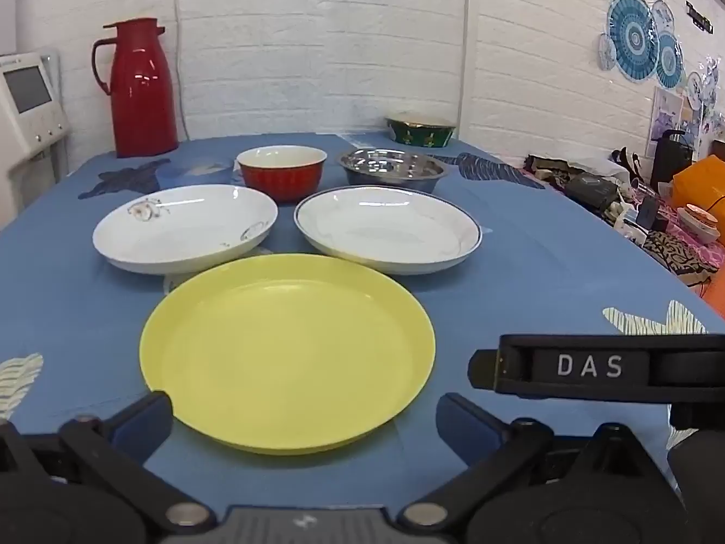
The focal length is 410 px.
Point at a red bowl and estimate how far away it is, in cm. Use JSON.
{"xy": [283, 172], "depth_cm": 42.7}
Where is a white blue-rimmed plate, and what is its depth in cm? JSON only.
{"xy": [387, 229], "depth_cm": 40.5}
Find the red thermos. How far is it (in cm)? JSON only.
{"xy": [141, 90], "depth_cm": 67.5}
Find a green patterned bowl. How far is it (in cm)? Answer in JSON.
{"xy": [420, 129], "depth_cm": 76.2}
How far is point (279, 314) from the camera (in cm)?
28.9
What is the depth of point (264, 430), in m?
0.203
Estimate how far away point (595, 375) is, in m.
0.092
